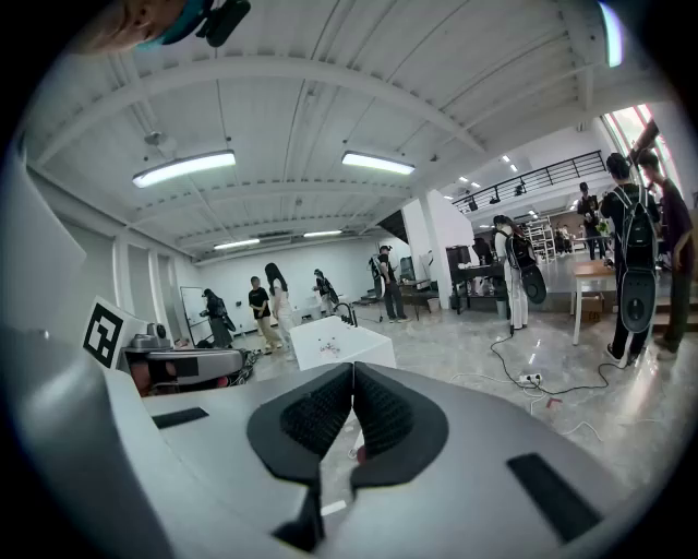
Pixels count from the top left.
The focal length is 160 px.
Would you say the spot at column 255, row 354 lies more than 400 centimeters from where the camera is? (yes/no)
no
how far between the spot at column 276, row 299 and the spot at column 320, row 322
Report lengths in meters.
0.831
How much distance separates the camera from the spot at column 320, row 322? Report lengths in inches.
97.3
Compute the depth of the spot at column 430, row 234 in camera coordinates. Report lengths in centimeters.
348.6
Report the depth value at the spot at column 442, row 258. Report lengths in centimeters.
338.7
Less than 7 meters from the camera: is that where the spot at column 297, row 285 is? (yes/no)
yes
